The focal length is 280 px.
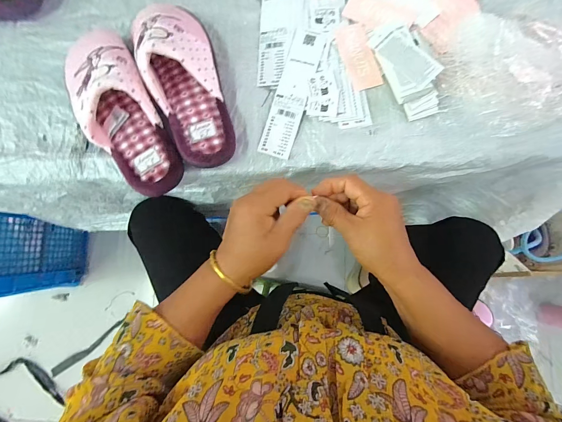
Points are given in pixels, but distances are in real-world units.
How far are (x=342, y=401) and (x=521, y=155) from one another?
38.3 centimetres

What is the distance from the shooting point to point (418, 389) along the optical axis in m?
0.228

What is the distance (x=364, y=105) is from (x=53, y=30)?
1.564ft

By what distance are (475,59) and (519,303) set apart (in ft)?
2.615

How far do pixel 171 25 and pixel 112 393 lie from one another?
40.6 centimetres

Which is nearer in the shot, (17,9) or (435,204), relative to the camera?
(17,9)

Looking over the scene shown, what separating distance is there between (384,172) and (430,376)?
25.2cm

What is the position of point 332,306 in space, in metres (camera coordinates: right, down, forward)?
(0.065, 0.121, 0.355)

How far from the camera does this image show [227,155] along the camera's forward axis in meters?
0.361

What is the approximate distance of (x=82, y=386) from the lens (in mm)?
272

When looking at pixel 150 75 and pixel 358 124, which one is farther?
pixel 358 124

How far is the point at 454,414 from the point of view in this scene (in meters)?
0.213

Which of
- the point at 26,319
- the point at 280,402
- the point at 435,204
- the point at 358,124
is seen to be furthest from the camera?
the point at 26,319

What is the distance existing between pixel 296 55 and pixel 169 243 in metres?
0.405

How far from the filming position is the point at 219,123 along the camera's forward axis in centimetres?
36.9

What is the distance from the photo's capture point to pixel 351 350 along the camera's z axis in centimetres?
26.4

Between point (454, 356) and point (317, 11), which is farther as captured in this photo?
point (317, 11)

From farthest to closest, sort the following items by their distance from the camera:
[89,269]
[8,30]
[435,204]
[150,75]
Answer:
[89,269], [435,204], [8,30], [150,75]

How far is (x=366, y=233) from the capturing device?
29.0cm

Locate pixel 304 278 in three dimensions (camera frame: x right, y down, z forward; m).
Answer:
(0.073, 0.211, 0.876)

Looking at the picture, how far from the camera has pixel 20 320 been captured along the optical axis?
1.018m

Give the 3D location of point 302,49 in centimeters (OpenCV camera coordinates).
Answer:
(2.9, -22.6, 39.3)

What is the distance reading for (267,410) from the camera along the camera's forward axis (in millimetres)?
199
